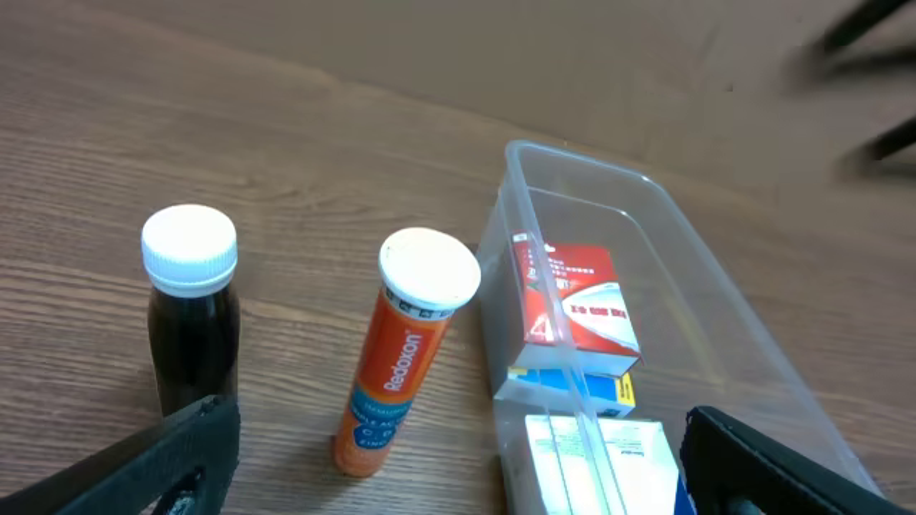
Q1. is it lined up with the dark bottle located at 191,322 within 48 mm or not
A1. No.

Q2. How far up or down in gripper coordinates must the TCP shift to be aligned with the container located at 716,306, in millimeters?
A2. Down: 77 mm.

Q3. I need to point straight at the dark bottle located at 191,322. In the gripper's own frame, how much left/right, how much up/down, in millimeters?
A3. Left: 96 mm, down: 21 mm.

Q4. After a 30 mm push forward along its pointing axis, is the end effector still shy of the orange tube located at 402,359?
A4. Yes.

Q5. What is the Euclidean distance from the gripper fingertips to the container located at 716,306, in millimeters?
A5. 242 mm.

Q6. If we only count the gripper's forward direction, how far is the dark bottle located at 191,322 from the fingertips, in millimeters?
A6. 67 mm.

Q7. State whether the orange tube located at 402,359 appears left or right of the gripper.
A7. Left.

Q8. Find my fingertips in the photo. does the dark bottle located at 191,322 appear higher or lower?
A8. Higher.

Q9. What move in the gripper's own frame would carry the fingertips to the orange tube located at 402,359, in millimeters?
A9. Left: 19 mm, down: 30 mm, forward: 58 mm.

